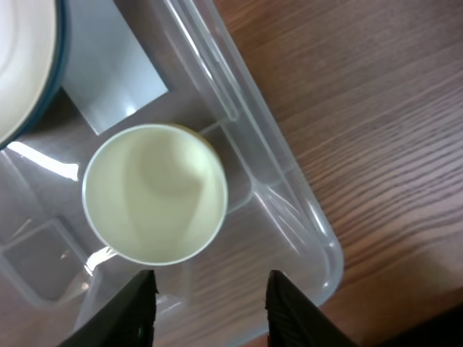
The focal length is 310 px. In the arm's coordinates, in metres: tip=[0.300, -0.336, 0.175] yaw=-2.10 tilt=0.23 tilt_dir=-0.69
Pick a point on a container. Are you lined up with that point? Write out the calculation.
Container: at (16, 274)
Going straight down, the gripper lands at: (205, 165)
Gap right in the image ≈ -0.179 m
Gap up in the image ≈ -0.106 m
Image right, in the arm's axes = (cos(yaw), sin(yaw)) = (cos(-2.10), sin(-2.10)) = (-0.505, -0.863)
Image up, in the arm's axes = (-sin(yaw), cos(yaw)) = (0.863, -0.505)
Move = gap right × image right + gap up × image up = -0.179 × (-0.505, -0.863) + (-0.106) × (0.863, -0.505) = (-0.001, 0.208) m
Goal = tip + move = (0.300, -0.336) + (-0.001, 0.208) = (0.299, -0.128) m
Length of the move = √((-0.001)² + 0.208²) = 0.208 m
Lined up (within 0.02 m)? 0.208 ≥ 0.02, so no
